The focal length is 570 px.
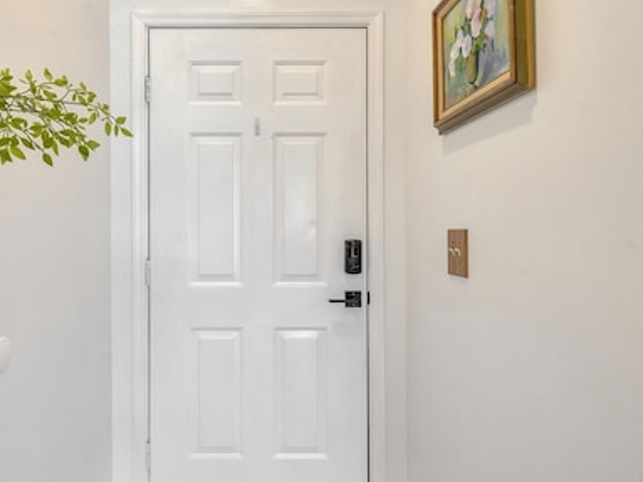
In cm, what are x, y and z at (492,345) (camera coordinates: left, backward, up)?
(-43, -153, -27)

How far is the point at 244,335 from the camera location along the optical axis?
90.1 inches

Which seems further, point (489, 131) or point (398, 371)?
point (398, 371)

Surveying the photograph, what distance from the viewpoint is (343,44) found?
2290 millimetres

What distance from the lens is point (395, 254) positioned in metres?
2.33

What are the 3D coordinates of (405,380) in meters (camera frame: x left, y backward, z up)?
(-0.33, -2.34, -0.55)

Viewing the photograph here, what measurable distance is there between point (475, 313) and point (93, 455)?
56.1 inches

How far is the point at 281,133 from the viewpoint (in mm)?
2266

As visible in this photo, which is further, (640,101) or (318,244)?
(318,244)

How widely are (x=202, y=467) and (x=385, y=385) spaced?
81 cm

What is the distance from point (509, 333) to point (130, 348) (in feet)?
4.80

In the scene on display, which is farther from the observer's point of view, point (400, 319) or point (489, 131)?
point (400, 319)

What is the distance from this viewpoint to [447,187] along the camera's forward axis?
1.86 metres

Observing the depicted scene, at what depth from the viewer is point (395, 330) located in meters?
2.34

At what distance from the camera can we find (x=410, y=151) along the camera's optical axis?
2.26m

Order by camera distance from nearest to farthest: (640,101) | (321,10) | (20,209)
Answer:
(640,101), (20,209), (321,10)

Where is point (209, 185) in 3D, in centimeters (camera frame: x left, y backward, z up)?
(46, -225, 22)

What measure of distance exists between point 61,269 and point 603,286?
4.76ft

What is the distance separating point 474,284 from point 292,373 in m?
0.95

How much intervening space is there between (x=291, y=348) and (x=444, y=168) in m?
0.95

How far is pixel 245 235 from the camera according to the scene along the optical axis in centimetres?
226

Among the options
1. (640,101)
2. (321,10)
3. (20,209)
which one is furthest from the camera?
(321,10)

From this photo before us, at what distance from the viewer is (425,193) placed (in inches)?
81.8
